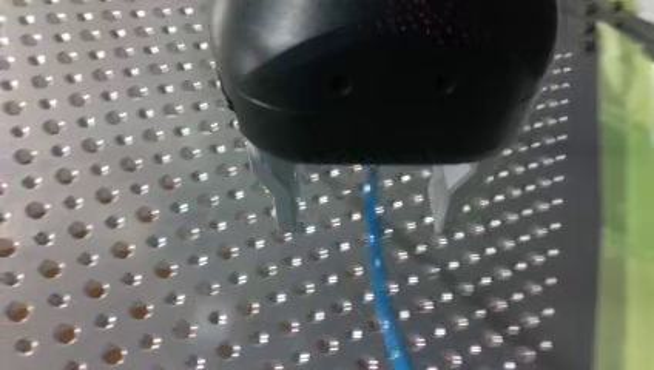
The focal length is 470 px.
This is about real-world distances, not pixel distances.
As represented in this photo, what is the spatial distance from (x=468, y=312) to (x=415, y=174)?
0.276 feet

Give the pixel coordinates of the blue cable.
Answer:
(377,285)

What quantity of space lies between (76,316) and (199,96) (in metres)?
0.130

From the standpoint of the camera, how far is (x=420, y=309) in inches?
9.47

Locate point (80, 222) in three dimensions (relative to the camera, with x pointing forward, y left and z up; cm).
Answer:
(20.9, 11.2, -1.0)

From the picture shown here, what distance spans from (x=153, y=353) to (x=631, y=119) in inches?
15.13

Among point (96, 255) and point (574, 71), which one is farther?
point (574, 71)

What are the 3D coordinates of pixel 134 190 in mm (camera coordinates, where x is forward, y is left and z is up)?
(224, 94, 4)

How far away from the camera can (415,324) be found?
0.769 feet

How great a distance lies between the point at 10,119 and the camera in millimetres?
221

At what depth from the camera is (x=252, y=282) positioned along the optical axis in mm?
219

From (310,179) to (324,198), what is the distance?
0.043ft

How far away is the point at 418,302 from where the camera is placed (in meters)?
0.242

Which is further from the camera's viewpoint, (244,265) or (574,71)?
(574,71)

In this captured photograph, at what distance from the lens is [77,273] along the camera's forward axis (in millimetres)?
199

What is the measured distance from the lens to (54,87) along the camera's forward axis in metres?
0.236

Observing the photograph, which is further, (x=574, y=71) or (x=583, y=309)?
(x=574, y=71)

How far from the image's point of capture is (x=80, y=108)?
9.26 inches
